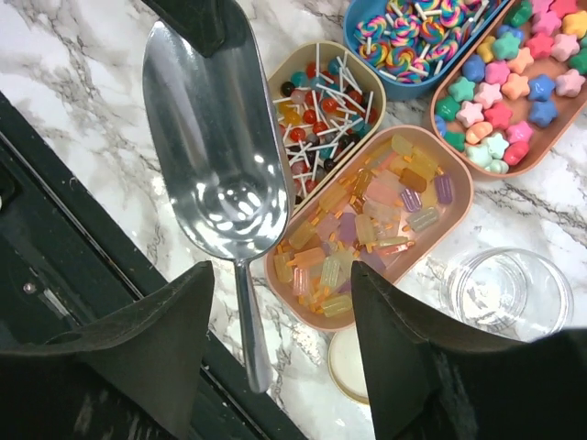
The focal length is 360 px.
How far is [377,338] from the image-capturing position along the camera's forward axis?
0.102 meters

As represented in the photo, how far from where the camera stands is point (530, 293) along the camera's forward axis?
1.078ft

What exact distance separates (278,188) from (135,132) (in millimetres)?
277

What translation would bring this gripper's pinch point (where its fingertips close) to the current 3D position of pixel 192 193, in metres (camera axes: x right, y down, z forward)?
(-0.043, -0.033, 0.020)

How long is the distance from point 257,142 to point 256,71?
0.029 metres

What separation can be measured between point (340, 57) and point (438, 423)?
31.3 cm

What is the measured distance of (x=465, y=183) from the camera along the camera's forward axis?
0.989ft

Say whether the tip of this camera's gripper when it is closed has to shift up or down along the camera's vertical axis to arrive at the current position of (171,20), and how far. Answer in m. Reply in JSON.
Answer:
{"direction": "up", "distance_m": 0.102}

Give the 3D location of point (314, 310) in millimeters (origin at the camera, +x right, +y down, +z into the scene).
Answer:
(17, 82, 335)

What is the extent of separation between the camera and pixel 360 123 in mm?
326

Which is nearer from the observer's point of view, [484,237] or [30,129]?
[484,237]

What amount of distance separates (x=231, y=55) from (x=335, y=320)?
0.239m

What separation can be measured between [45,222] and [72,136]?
0.097m

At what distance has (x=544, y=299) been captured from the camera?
32.7 cm

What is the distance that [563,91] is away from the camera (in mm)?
314

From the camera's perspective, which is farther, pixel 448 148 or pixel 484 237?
pixel 484 237

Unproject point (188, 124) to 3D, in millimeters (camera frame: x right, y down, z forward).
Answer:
(-48, -44, 162)

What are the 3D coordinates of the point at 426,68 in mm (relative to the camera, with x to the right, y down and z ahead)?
(119, -139, 324)

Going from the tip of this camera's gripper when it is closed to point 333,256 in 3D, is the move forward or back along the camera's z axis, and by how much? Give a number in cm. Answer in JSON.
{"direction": "forward", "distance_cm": 18.4}

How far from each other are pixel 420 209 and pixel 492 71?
13.7 cm

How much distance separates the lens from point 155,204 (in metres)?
0.369

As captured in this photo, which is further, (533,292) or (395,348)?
(533,292)

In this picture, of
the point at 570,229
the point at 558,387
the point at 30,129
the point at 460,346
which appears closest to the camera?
the point at 558,387

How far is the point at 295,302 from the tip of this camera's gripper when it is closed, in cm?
18.2

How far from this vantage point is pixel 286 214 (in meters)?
0.162

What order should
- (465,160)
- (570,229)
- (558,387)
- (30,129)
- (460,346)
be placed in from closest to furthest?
(558,387) → (460,346) → (465,160) → (570,229) → (30,129)

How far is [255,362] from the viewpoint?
0.173 m
